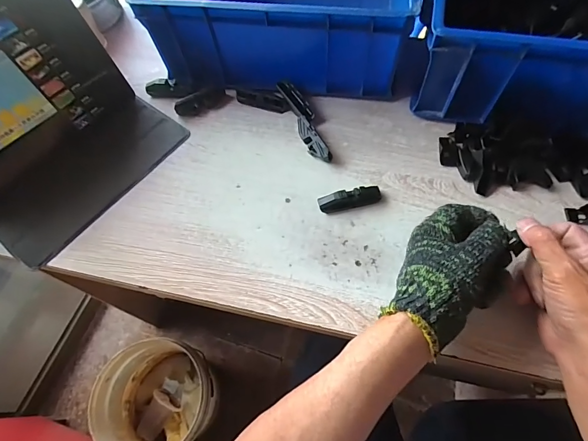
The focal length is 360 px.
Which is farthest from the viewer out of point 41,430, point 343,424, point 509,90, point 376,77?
point 41,430

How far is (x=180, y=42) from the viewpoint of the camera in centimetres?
45.6

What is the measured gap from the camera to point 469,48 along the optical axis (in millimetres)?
378

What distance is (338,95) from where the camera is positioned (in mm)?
495

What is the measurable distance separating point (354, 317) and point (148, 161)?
33.3 centimetres

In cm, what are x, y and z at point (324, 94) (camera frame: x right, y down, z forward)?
(4.3, -17.5, 49.2)

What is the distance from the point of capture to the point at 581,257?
304 millimetres

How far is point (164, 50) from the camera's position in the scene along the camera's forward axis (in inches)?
18.77

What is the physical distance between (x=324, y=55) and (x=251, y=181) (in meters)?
0.182

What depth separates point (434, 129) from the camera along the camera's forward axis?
0.465 m

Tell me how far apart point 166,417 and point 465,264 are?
0.950 metres

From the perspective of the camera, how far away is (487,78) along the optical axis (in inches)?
15.84

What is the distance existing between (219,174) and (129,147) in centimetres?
16.6

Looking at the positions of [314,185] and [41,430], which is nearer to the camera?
[314,185]

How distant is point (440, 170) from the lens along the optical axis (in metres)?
0.439

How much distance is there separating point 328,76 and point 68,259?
38.9 cm

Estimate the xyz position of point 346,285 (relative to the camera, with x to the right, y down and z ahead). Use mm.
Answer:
(56, 70, 381)

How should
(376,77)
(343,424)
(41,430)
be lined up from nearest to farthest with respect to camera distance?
(343,424) → (376,77) → (41,430)

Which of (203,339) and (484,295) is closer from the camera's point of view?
(484,295)

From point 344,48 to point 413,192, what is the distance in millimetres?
194

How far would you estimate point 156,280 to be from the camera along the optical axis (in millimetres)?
394

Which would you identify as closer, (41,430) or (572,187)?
(572,187)

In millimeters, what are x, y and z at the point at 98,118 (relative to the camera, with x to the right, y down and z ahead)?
(-269, -140, 488)
